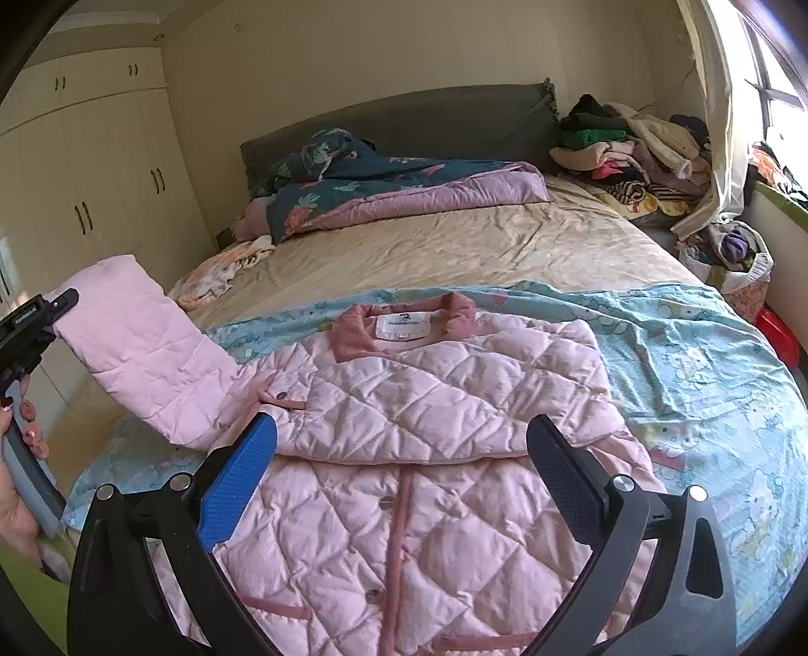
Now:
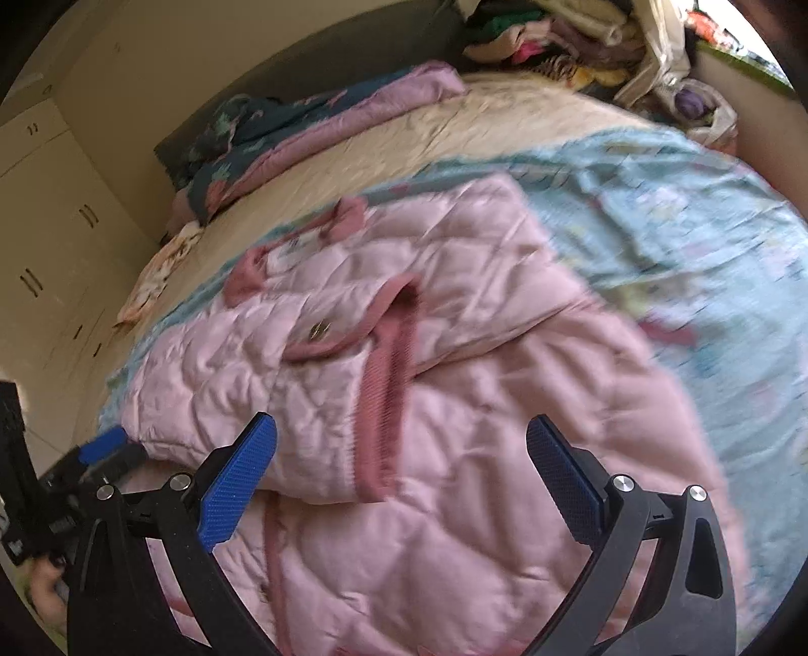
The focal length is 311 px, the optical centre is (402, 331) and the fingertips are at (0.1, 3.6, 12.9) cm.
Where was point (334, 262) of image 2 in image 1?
[459, 357]
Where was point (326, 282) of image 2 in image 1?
[451, 371]
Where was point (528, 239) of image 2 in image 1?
[600, 383]
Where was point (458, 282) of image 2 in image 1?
[555, 405]
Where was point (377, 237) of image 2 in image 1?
[496, 351]
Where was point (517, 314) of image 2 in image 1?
[586, 434]
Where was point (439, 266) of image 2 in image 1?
[543, 390]
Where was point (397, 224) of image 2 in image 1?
[513, 346]
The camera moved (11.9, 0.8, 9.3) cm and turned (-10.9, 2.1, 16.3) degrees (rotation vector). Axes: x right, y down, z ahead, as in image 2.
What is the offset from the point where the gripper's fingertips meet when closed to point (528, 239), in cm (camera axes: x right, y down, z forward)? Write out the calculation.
Same point in image 1: (600, 383)
Lens distortion: too large to triangulate
Estimated depth ≈ 21.9 cm
Right of the camera ≈ 9.8 cm
Down from the camera ≈ -7.1 cm
Offset = (right, down, depth) - fingertips = (9.8, -7.1, 21.9) - (0.1, 3.6, 12.9) = (9.7, -10.7, 9.0) cm
Between the fingers? no
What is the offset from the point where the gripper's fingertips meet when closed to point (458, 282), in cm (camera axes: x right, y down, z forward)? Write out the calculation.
Same point in image 1: (555, 405)
Lens distortion: too large to triangulate
Estimated depth ≈ 21.1 cm
Right of the camera = (x - centre x) · depth / focal length = (458 - 402) · 21.1 / 311 = 3.8 cm
Down from the camera = (y - centre y) · depth / focal length = (282 - 331) · 21.1 / 311 = -3.3 cm
Offset = (right, down, depth) - fingertips = (3.8, -3.3, 21.1) - (0.1, 3.6, 12.9) = (3.7, -6.9, 8.2) cm
Between the fingers? no
